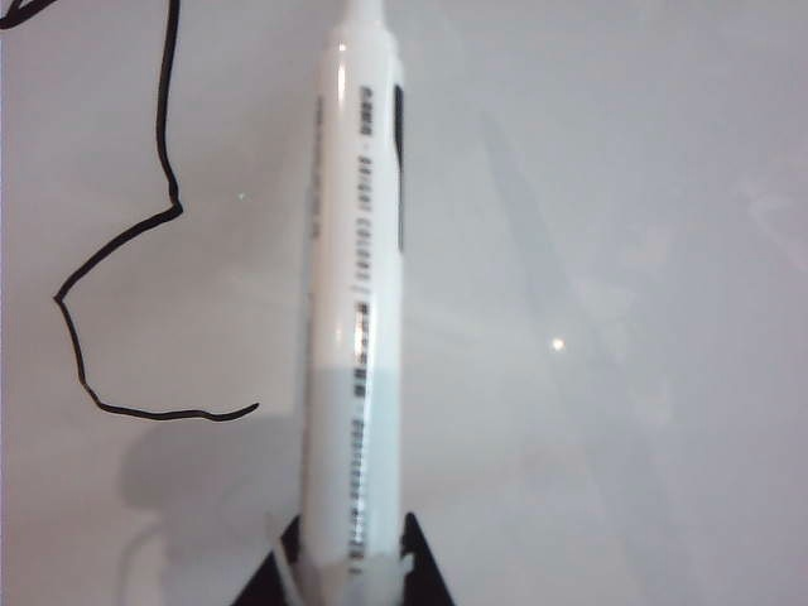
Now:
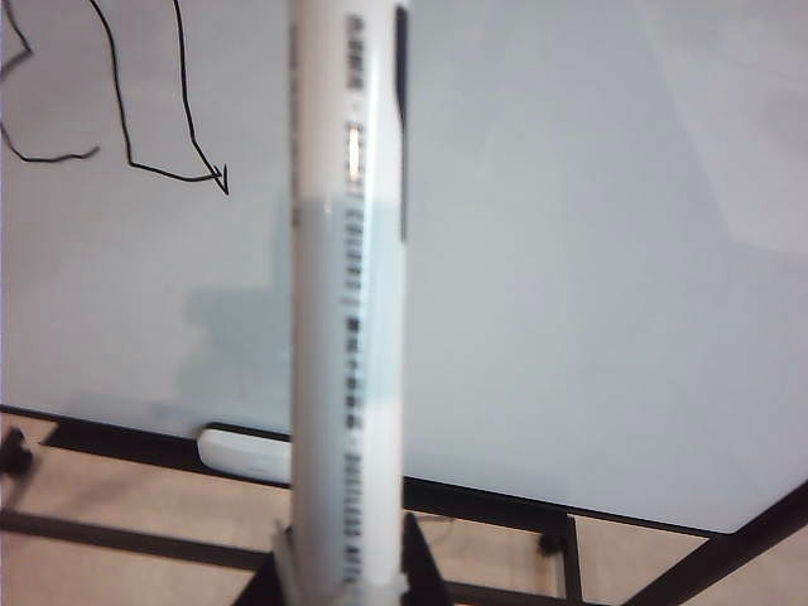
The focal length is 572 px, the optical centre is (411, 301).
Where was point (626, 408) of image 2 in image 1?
out of view
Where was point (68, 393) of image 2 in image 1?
out of view
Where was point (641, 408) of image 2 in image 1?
out of view
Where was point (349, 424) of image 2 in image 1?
moved
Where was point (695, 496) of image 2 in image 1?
out of view
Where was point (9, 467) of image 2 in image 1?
out of view
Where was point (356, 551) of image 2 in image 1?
moved
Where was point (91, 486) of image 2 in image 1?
out of view
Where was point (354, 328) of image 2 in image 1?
moved
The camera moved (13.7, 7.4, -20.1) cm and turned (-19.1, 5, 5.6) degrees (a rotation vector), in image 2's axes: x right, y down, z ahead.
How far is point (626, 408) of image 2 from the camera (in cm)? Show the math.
Match in image 1: out of view, so can't triangulate
Depth ≈ 51.5 cm
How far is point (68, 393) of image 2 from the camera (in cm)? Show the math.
Match in image 1: out of view, so can't triangulate
Depth ≈ 60.9 cm
